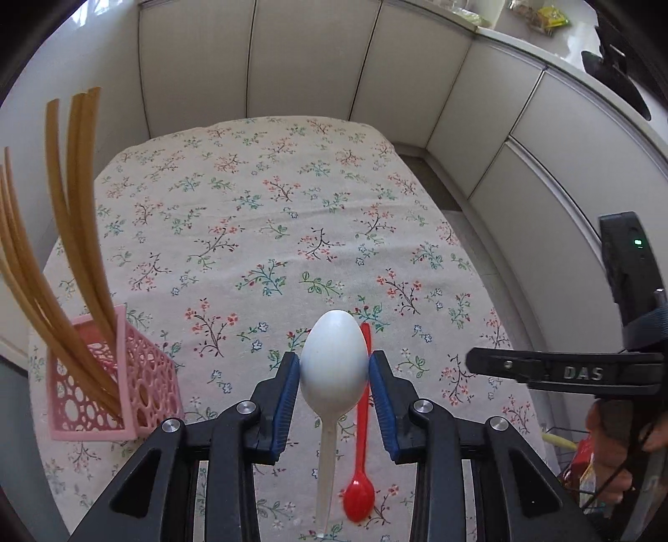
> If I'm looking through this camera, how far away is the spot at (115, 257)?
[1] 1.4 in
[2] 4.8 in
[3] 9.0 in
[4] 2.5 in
[3]
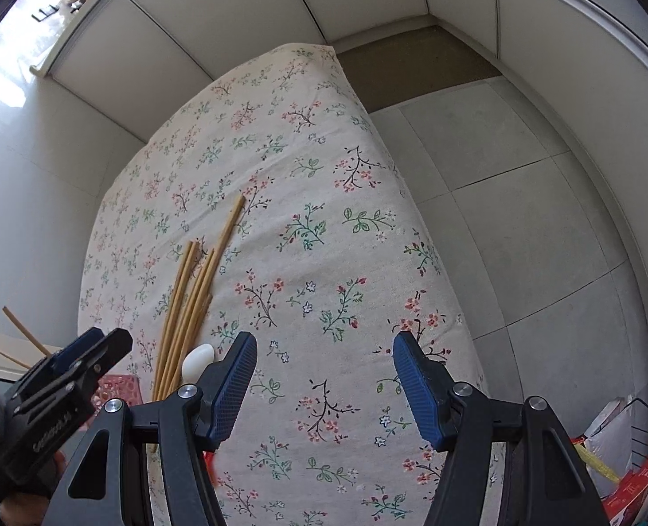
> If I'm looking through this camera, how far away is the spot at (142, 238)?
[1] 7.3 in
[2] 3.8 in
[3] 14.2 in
[3]
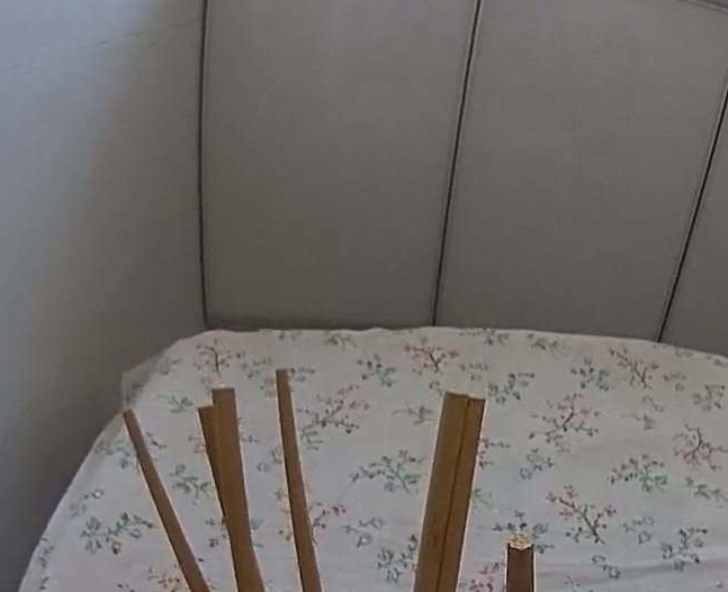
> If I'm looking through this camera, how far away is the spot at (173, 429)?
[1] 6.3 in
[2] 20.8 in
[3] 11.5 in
[2]
